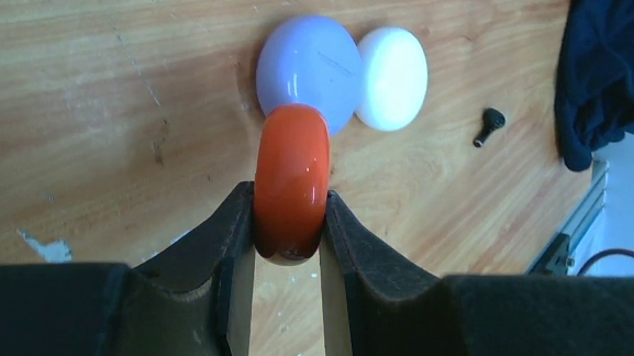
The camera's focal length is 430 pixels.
Prompt: How far does the TCP still need to travel forward to reach the level of the pale purple case seen at x=309, y=74 in mm? Number only.
Response: 39

Prompt: How far away is the orange charging case seen at x=291, y=178 from the hand's fingertips in mm? Number only.
Response: 40

Prompt: Advance the TCP 53 millimetres along its approach direction: would it remain short of the white case seen at x=392, y=80? (yes/no)
Response: yes

